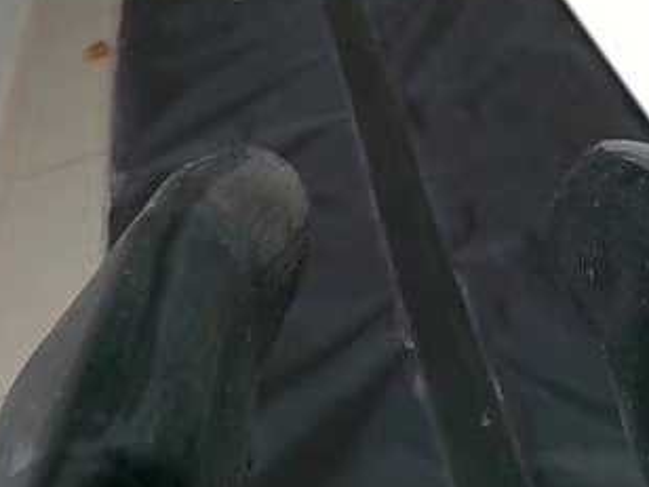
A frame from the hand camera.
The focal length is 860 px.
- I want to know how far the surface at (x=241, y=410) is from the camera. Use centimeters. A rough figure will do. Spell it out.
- eight centimetres
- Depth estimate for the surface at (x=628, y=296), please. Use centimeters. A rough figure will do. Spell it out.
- eight centimetres
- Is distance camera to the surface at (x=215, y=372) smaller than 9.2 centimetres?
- yes
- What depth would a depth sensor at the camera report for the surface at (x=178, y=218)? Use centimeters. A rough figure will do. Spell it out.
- eight centimetres
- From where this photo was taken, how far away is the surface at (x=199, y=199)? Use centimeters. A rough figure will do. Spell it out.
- eight centimetres
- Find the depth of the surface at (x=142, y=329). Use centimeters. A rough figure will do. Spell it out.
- seven centimetres
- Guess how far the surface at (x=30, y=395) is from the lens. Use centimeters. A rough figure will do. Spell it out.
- seven centimetres
